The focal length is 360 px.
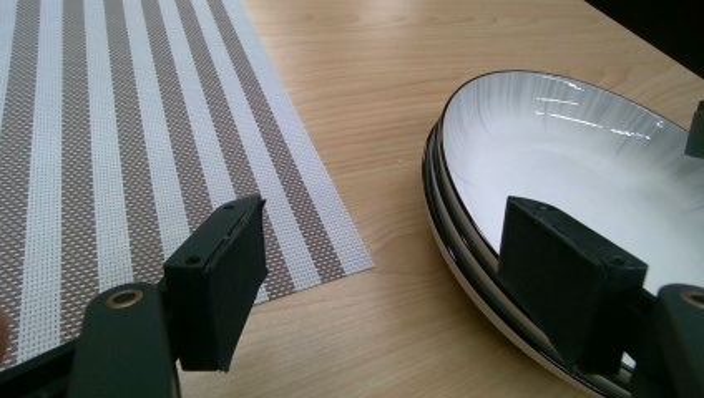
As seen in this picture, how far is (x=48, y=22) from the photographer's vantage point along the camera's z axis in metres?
0.216

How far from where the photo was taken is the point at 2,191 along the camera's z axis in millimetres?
146

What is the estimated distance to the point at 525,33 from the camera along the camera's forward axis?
0.378m

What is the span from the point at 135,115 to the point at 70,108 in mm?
29

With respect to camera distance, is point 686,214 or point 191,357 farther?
point 686,214

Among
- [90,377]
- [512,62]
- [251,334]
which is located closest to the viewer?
[90,377]

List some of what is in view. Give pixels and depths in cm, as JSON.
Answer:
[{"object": "striped woven placemat", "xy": [107, 125], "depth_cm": 17.8}]

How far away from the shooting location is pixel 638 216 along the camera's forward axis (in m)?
0.196

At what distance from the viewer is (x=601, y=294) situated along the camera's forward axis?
66 mm

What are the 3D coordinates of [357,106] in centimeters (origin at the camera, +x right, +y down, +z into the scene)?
(0.4, -6.0, 23.3)

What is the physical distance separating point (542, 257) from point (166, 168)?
0.161 m

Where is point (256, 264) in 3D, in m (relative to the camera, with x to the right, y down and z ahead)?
(-0.025, 0.017, 0.093)

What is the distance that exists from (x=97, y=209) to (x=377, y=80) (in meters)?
0.188

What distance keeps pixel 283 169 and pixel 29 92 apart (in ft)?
0.436

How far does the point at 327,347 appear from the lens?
0.137 m

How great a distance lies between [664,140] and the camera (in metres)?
0.208

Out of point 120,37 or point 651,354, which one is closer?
point 651,354

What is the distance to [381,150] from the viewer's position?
0.212 m
